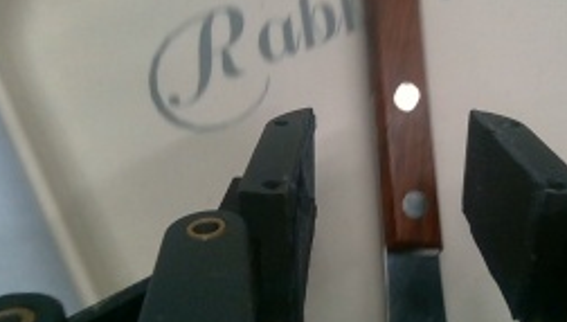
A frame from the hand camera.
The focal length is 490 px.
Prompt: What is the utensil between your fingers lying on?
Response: A cream-coloured surface with lettering

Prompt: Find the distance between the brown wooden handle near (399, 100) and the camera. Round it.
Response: 12 cm

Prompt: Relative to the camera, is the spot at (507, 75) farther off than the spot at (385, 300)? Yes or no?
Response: yes

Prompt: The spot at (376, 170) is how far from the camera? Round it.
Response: 12 cm

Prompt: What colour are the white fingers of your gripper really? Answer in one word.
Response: Black

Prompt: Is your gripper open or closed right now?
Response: Your gripper is open, with a gap between its two fingers.

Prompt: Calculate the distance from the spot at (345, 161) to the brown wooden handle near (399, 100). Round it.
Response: 2 cm

